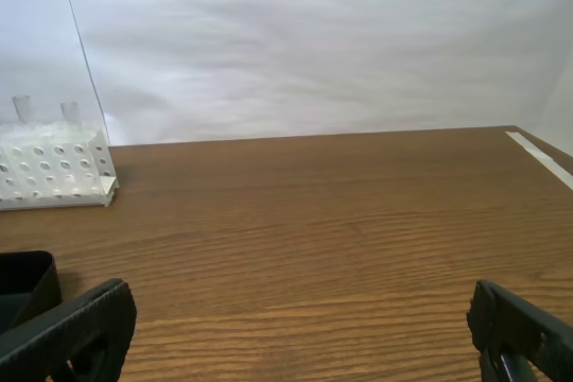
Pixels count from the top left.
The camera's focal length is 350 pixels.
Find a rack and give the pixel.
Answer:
column 36, row 165
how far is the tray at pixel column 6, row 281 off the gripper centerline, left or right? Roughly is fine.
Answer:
Left: 27 centimetres.
